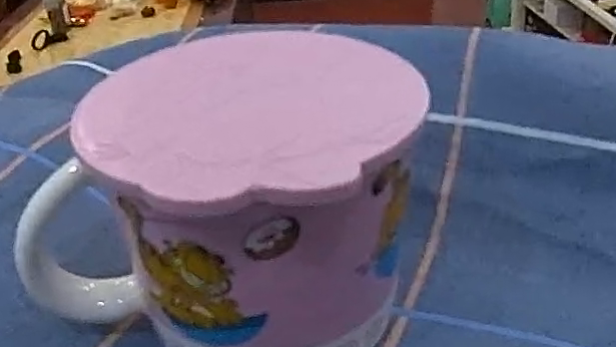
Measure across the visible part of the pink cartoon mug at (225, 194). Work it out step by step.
Actual span ~ 9.2 cm
Edges: (74, 153), (398, 242)
Span in the image = sqrt((398 - 74)**2 + (242 - 153)**2) = 336 px
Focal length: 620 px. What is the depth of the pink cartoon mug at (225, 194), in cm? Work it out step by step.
Distance = focal length * actual span / span in the image = 620 * 9.2 / 336 = 17.0 cm
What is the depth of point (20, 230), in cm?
18.7
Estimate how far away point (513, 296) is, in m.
0.202
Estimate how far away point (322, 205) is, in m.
0.143
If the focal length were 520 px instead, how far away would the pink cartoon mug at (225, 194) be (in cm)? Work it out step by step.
Distance = focal length * actual span / span in the image = 520 * 9.2 / 336 = 14.2 cm
